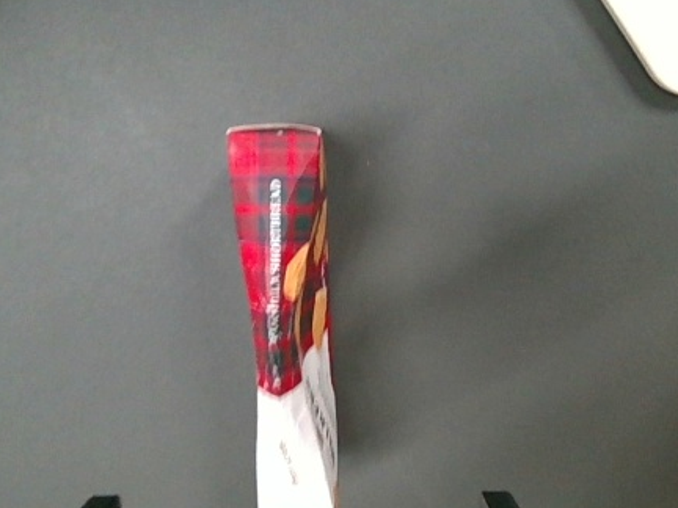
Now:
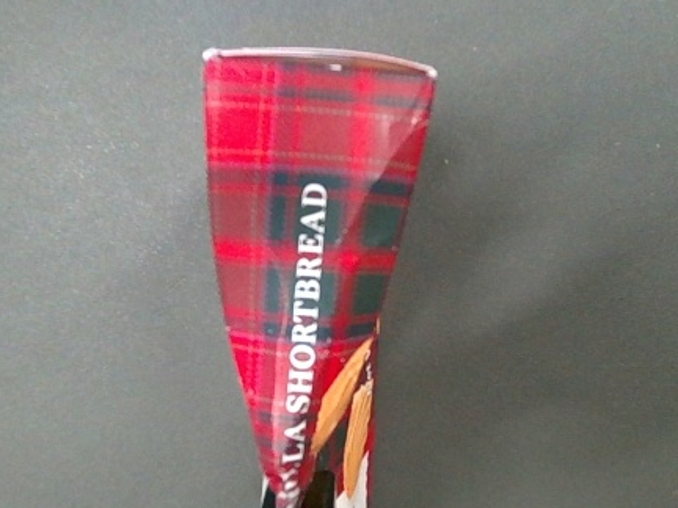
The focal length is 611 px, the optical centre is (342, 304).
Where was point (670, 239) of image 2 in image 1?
[500, 198]
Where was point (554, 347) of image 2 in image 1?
[439, 265]
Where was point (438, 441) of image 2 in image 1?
[376, 326]
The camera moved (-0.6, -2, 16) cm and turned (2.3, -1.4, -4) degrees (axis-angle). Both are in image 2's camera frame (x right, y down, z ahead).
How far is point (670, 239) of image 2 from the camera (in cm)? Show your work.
Match in image 1: (500, 198)
Lens distortion: small
Without the rotation = (500, 198) rotated by (-2.3, 1.4, 4) degrees = (521, 234)
Parallax in x = 521 − 670 = -149 px
Pixels from centre = 521 − 342 = 179 px
Depth = (focal length × move right − pixels from centre × move ahead) / parallax = (611 × (-0.6) − 179 × 16) / (-149) = (-366.6 − 2864) / (-149) = -3230.6 / (-149) = 21.7 cm
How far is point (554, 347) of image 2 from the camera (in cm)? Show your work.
Match in image 1: (439, 265)
Lens distortion: small
Without the rotation = (439, 265) rotated by (-2.3, 1.4, 4) degrees = (456, 297)
Parallax in x = 456 − 554 = -98 px
Pixels from centre = 456 − 342 = 114 px
Depth = (focal length × move right − pixels from centre × move ahead) / parallax = (611 × (-0.6) − 114 × 16) / (-98) = (-366.6 − 1824) / (-98) = -2190.6 / (-98) = 22.4 cm
